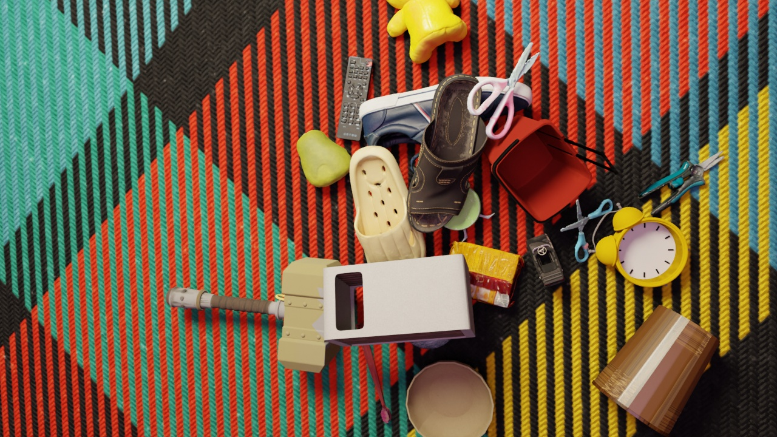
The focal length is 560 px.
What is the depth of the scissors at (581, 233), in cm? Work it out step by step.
Opposite edges: (608, 198), (578, 262)
True size across the view ≈ 11.7 cm
Size in pixels = √((608 - 578)² + (262 - 198)²) = 71 px
Distance from the camera = focal length × true size / size in pixels = 560 × 11.7 / 71 = 92.3 cm
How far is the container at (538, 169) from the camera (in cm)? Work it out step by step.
Opposite edges: (514, 116), (585, 189)
True size across the view ≈ 15.7 cm
Size in pixels = √((585 - 514)² + (189 - 116)²) = 102 px
Distance from the camera = focal length × true size / size in pixels = 560 × 15.7 / 102 = 86.2 cm
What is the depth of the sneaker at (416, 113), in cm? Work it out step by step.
Opposite edges: (362, 127), (531, 92)
True size across the view ≈ 29.3 cm
Size in pixels = √((531 - 362)² + (127 - 92)²) = 173 px
Distance from the camera = focal length × true size / size in pixels = 560 × 29.3 / 173 = 94.8 cm
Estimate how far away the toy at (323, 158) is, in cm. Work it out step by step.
Opposite edges: (319, 130), (319, 187)
True size across the view ≈ 10.4 cm
Size in pixels = 187 - 130 = 57 px
Distance from the camera = focal length × true size / size in pixels = 560 × 10.4 / 57 = 102.2 cm
